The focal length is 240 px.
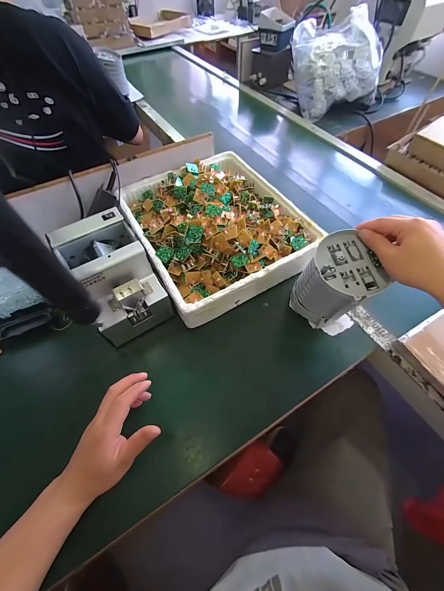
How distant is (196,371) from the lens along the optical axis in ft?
1.501

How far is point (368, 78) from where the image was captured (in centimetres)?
90.9

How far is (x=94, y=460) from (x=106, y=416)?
4.8 cm

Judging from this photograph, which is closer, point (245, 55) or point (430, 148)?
point (430, 148)

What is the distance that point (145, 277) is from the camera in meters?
0.434

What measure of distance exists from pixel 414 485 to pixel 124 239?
4.796ft

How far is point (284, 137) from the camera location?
1.265m

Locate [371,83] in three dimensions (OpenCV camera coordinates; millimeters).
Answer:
(569, -809, 933)

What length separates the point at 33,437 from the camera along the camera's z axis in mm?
449

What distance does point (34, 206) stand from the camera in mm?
488

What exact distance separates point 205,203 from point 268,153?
1.088 m

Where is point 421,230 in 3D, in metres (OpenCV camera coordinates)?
(0.232, -0.076, 0.284)

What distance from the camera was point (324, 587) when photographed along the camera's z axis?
261 millimetres

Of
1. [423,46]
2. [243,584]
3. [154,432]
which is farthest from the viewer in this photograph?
[423,46]

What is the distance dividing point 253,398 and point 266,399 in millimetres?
27

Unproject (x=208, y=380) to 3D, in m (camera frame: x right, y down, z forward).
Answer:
(-0.026, 0.163, 0.466)

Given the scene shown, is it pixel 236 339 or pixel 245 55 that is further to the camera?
pixel 245 55

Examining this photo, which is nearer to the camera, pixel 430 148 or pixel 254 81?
pixel 430 148

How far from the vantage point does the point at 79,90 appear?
0.699 m

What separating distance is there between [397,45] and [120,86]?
1.197 m

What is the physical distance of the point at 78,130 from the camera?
0.754 meters

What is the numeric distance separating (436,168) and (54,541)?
1.144 metres

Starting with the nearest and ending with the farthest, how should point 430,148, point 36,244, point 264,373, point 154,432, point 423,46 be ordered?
1. point 36,244
2. point 154,432
3. point 264,373
4. point 430,148
5. point 423,46
